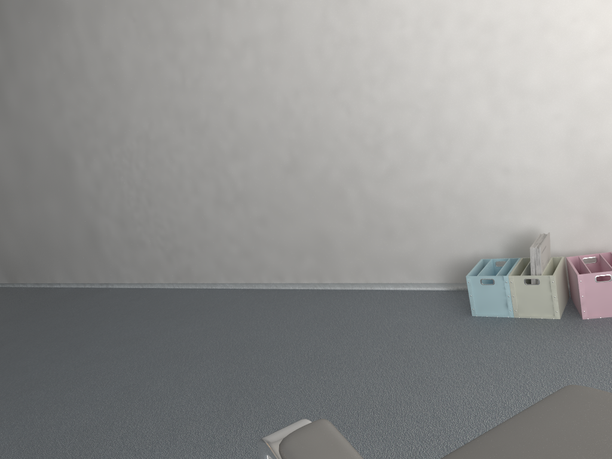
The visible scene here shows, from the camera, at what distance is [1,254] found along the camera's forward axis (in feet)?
18.4

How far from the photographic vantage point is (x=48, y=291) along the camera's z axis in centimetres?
498

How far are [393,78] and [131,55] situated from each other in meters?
1.98

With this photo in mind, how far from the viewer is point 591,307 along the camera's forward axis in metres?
2.14

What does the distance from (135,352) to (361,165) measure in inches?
63.2

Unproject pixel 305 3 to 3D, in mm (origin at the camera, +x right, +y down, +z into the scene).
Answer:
(-2, -1203, 2827)

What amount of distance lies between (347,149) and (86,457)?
6.31 ft

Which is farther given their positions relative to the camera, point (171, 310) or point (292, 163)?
point (171, 310)

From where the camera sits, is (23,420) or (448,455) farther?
(23,420)

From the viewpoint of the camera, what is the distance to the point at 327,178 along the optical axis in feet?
10.0

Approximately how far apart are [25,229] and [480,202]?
441 centimetres

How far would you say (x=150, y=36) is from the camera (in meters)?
3.52

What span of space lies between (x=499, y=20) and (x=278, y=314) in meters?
1.86

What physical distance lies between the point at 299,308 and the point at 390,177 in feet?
2.95

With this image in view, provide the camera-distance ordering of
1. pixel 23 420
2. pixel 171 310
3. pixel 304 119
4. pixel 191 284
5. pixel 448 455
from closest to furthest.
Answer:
pixel 448 455, pixel 23 420, pixel 304 119, pixel 171 310, pixel 191 284

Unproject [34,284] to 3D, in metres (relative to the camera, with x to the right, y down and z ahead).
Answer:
(-2.72, 0.56, 5.33)

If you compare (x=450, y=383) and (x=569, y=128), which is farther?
(x=569, y=128)

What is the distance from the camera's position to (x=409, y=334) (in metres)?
2.38

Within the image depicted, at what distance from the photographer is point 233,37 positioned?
3.15 meters

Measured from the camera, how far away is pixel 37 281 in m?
5.32

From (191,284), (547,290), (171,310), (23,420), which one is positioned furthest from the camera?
(191,284)

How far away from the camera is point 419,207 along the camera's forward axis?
9.16 feet

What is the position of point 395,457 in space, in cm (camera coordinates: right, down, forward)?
(27, 68, 157)
